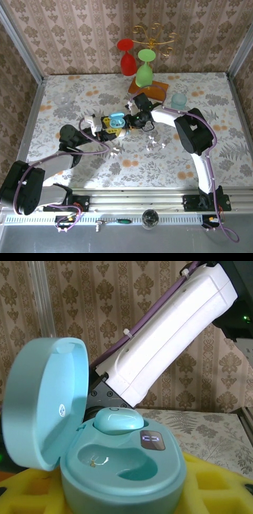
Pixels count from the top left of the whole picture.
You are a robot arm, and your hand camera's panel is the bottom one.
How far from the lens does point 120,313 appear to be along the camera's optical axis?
0.740 m

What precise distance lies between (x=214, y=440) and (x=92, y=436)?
0.541 m

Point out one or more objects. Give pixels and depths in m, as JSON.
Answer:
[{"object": "light blue charging case", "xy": [124, 464], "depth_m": 0.066}]

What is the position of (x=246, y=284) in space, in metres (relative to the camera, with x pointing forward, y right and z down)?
(0.225, 0.131, -0.112)

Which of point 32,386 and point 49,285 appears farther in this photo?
point 49,285

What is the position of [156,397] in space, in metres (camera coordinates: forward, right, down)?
(0.801, 0.115, 0.040)

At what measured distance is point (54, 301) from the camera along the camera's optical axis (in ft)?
2.605

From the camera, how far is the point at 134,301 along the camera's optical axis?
71.4 cm

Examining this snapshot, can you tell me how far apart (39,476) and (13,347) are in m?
0.733

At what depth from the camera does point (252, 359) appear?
0.314m

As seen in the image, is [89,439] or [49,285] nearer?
[89,439]

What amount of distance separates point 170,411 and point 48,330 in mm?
571

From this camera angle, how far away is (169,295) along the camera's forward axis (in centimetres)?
24.5

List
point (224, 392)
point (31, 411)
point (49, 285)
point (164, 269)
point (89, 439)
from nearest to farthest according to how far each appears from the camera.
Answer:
point (31, 411)
point (89, 439)
point (164, 269)
point (224, 392)
point (49, 285)

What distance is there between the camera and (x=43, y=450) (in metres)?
0.062

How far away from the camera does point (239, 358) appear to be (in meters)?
0.678

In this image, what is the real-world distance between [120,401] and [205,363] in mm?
567

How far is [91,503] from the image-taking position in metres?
0.049
